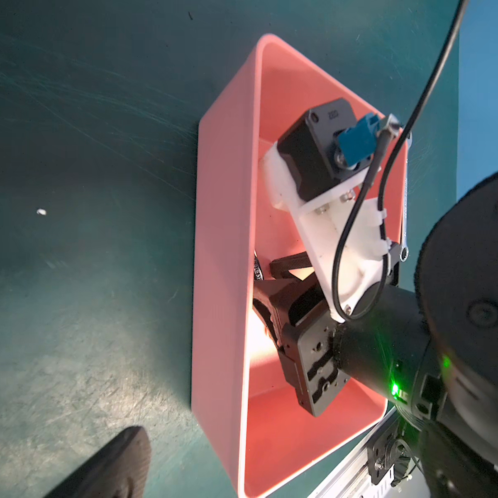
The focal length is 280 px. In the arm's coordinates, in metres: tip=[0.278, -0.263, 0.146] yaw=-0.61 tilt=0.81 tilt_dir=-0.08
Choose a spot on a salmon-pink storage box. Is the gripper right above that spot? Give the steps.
Salmon-pink storage box: at (267, 438)
Where the gripper would land: (159, 322)
Gap right in the image ~ 0.055 m
Gap up in the image ~ -0.080 m
Image right, in the arm's axes = (cos(yaw), sin(yaw)) = (cos(-0.61), sin(-0.61)) = (0.820, -0.573)
Image up, in the arm's axes = (-sin(yaw), cos(yaw)) = (0.573, 0.820)
Move = gap right * image right + gap up * image up = 0.055 * (0.820, -0.573) + (-0.080) * (0.573, 0.820) = (-0.001, -0.097) m
Target = tip + move = (0.278, -0.263) + (-0.001, -0.097) = (0.277, -0.360) m
Distance to move = sqrt((-0.001)**2 + (-0.097)**2) = 0.097 m
Lined up (within 0.02 m)? 0.097 >= 0.02, so no
